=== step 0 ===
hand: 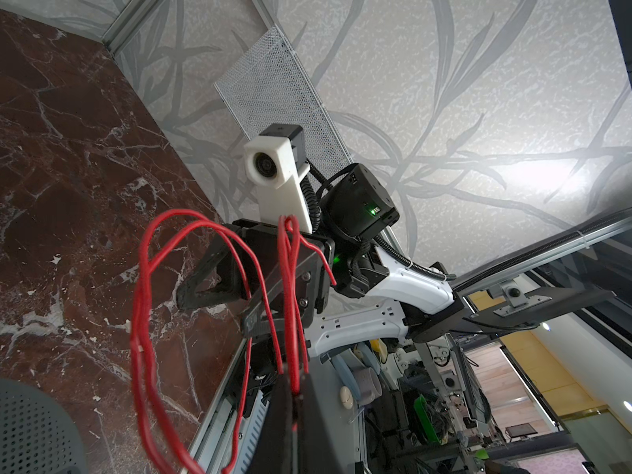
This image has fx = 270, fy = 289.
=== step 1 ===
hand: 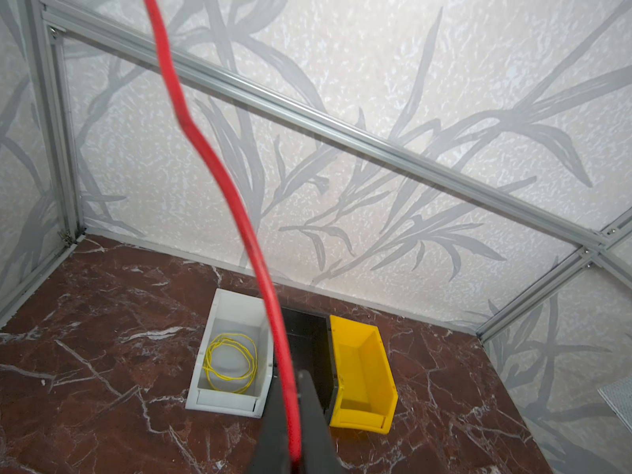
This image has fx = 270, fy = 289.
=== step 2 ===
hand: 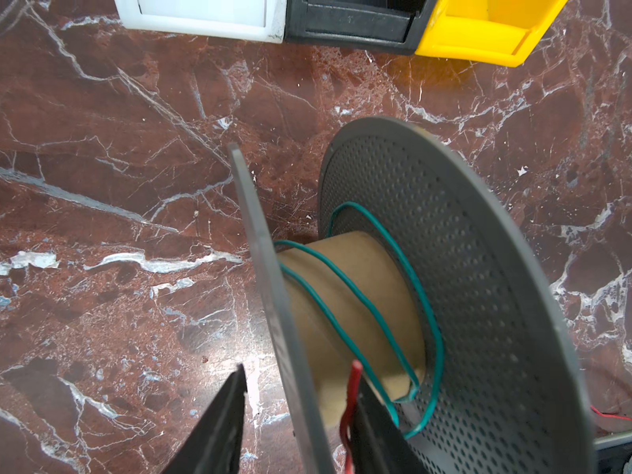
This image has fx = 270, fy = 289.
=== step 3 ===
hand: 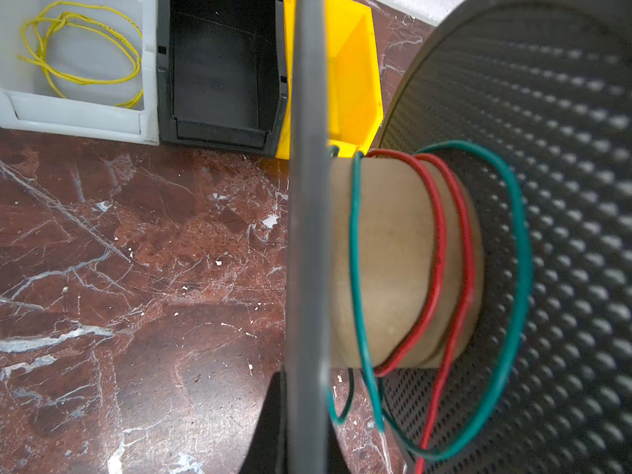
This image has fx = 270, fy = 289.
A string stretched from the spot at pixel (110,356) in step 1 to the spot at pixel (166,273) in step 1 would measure 7.4 inches.
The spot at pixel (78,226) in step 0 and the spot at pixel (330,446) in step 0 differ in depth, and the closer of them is the spot at pixel (330,446) in step 0.
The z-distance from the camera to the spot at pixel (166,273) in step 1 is 22.4 inches.
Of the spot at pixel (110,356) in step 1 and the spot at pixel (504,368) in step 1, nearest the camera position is the spot at pixel (110,356) in step 1.
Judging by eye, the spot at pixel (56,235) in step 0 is 13.4 inches from the camera.
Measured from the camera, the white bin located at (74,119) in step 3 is 8.5 inches away.
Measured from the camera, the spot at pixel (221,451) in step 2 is 2.7 inches away.
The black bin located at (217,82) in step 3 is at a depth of 12.4 inches.
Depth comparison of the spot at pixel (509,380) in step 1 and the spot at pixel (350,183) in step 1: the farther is the spot at pixel (509,380) in step 1.
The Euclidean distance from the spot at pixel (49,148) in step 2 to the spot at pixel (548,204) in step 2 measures 19.9 inches.
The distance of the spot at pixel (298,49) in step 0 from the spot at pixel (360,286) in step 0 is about 23.0 inches.
